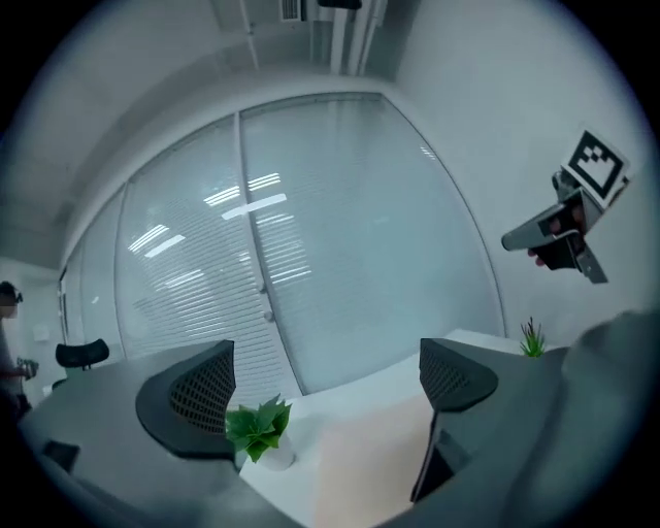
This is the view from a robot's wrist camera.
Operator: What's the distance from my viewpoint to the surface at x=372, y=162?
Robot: 70.6 cm.
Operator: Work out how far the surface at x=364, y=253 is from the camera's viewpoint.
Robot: 61.9 cm.
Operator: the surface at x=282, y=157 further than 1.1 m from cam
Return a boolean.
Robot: False
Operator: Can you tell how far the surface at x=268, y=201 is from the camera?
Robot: 62.8 cm.
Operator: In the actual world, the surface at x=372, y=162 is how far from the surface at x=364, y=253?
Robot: 49.3 cm.
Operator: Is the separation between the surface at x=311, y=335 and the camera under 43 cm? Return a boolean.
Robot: False
